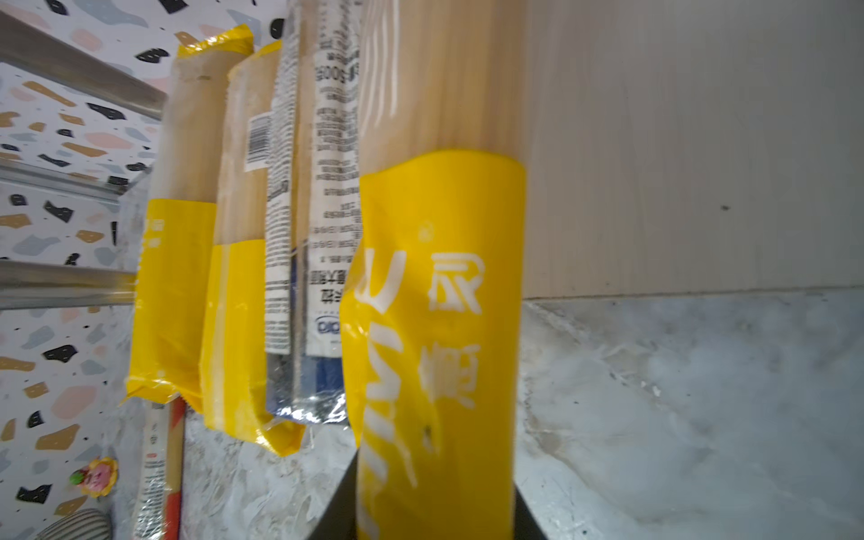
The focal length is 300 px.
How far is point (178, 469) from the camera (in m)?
0.40
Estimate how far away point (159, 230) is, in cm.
23.3
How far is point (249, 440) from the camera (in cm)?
19.4
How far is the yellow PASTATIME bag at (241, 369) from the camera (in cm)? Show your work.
Real span ≈ 13.0 cm
Edges: (216, 246), (257, 443)
Apparent span = √((257 - 216)² + (443 - 246)²) = 201 px
Distance = focal length · real span / apparent span = 300 · 13.0 / 201 = 19.4 cm
